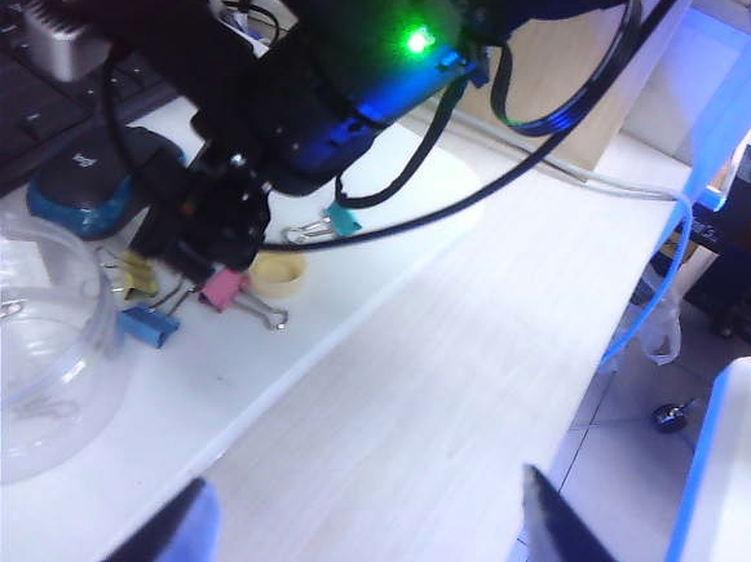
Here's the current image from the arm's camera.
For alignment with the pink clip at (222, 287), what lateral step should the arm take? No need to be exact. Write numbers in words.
Left by one hundred seven millimetres.
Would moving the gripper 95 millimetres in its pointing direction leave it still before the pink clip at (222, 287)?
Yes.
